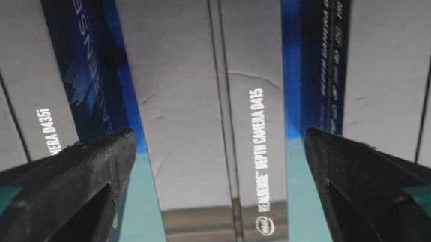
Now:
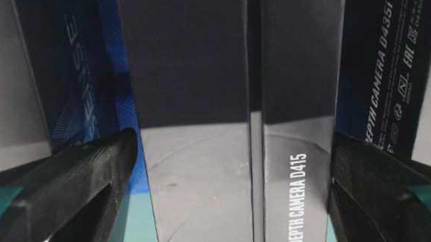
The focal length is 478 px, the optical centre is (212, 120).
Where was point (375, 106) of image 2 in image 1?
[325, 57]
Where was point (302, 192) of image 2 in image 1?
[262, 121]
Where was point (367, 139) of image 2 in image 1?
[322, 87]
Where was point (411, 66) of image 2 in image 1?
[341, 17]
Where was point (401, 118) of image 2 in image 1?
[338, 62]
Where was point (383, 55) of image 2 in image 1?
[326, 13]
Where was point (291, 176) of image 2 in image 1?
[252, 108]
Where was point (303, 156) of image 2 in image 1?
[260, 90]
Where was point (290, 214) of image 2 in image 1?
[254, 141]
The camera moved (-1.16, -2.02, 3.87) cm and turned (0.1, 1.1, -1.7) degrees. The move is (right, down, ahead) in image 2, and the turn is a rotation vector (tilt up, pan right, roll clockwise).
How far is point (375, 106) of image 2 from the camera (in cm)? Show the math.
In image 1: (325, 57)
Lens distortion: small
Without the rotation = (325, 57) rotated by (-0.1, -1.1, 1.7) degrees = (317, 61)
Disparity in x = 317 - 375 = -58 px
Pixels from centre = 317 - 212 = 105 px
Depth = (focal length * move right - pixels from centre * move ahead) / disparity = (478 * (-1.16) - 105 * 3.87) / (-58) = (-554.48 - 406.35) / (-58) = -960.83 / (-58) = 16.6 cm
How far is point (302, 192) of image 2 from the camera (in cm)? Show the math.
In image 1: (262, 121)
Lens distortion: small
Without the rotation = (262, 121) rotated by (-0.1, -1.1, 1.7) degrees = (253, 123)
Disparity in y = 123 - 192 = -69 px
Pixels from centre = 123 - 120 = 3 px
Depth = (focal length * move down - pixels from centre * move ahead) / disparity = (478 * (-2.02) - 3 * 3.87) / (-69) = (-965.56 - 11.61) / (-69) = -977.17 / (-69) = 14.2 cm
